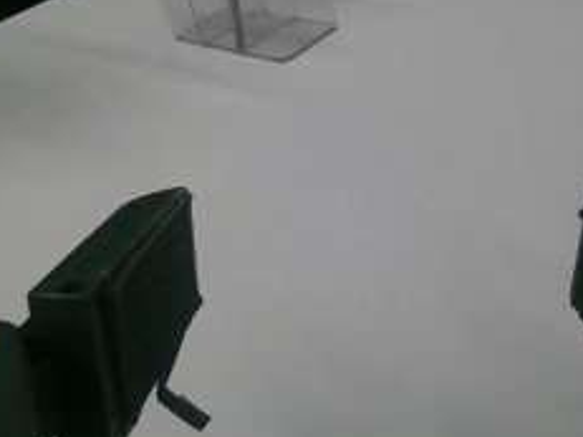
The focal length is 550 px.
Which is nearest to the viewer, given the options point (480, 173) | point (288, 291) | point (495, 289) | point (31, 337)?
point (31, 337)

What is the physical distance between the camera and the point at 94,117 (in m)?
0.359

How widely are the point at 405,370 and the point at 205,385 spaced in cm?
6.7

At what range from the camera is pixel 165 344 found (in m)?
0.088

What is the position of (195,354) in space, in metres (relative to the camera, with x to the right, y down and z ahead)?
(-0.033, 0.048, 0.198)

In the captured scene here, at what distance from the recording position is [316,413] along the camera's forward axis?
170 millimetres

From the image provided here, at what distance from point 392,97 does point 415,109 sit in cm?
2.0

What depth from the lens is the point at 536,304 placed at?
0.178m

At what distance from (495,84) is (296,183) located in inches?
4.80

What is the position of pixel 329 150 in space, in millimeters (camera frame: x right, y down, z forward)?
(20, -34, 273)

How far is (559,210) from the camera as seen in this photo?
20.6 cm

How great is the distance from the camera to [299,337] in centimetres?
19.3

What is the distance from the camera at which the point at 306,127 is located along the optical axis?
0.295m

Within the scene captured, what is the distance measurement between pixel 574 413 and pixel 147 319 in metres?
0.128

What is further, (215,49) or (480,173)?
(215,49)

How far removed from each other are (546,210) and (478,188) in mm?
30

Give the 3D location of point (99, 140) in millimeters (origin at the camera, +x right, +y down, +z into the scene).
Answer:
(-112, -46, 334)

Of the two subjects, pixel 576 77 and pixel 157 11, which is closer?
pixel 576 77

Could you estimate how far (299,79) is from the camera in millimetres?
338

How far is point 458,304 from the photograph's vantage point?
7.32 inches

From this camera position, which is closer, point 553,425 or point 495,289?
point 553,425

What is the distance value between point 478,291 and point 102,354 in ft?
0.483

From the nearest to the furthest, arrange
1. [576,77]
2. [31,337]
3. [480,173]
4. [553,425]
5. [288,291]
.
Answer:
1. [31,337]
2. [553,425]
3. [288,291]
4. [480,173]
5. [576,77]
